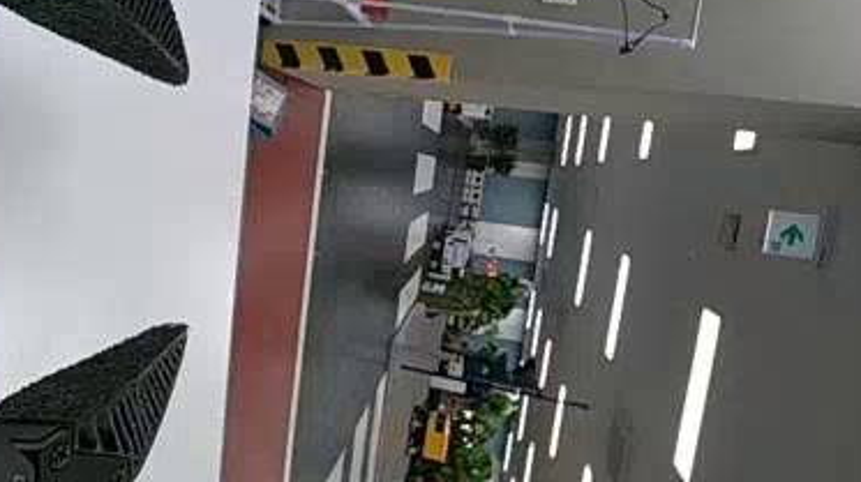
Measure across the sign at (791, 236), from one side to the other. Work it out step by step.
Physical size ≈ 22.0 cm
Edges: (789, 257), (795, 214)
Apparent size = √((795 − 789)² + (257 − 214)²) = 43 px
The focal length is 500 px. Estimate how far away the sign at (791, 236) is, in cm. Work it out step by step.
Distance = focal length × physical size / apparent size = 500 × 22.0 / 43 = 255.8 cm
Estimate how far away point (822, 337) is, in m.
2.39
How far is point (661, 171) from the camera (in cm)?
515.2
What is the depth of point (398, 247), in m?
6.06
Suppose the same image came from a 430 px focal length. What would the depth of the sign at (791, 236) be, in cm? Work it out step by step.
Distance = focal length × physical size / apparent size = 430 × 22.0 / 43 = 220.0 cm
